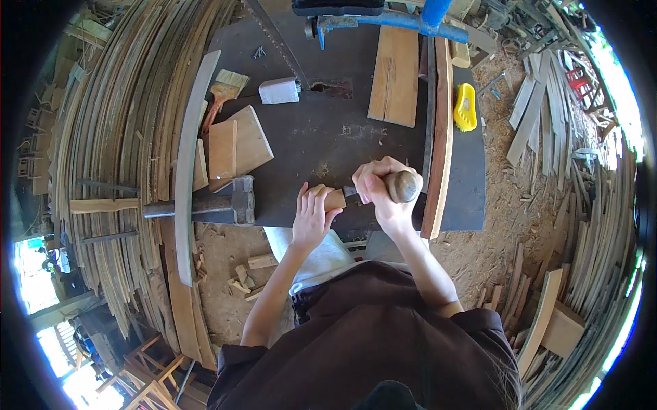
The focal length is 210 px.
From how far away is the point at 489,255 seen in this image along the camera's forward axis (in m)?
1.154

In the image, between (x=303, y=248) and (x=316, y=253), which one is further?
(x=316, y=253)

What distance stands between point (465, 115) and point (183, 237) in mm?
712

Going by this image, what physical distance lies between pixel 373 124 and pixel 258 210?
324mm

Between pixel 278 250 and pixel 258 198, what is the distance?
0.430 ft

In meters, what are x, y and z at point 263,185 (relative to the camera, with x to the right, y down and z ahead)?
(-0.154, -0.051, 0.454)

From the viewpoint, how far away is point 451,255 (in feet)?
3.858

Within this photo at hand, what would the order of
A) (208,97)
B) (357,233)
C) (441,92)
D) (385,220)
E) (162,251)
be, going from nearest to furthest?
(385,220)
(441,92)
(208,97)
(357,233)
(162,251)

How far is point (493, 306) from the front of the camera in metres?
1.095

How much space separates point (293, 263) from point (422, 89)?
485 mm

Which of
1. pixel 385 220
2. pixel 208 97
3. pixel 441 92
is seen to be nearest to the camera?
pixel 385 220

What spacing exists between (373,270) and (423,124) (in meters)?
0.346

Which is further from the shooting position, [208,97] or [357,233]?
[357,233]

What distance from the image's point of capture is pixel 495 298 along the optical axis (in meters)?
1.100

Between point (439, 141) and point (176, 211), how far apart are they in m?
0.605

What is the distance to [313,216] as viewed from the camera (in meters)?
0.409

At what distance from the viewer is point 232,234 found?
122.3 cm

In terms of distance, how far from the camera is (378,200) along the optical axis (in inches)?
8.28

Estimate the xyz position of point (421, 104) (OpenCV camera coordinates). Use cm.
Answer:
(20.5, -23.7, 40.4)

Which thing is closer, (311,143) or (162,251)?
(311,143)

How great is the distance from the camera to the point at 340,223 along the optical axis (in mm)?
783

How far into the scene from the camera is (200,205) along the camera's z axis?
1.352ft

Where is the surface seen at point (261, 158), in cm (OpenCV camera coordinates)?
(-15.3, -10.9, 43.2)
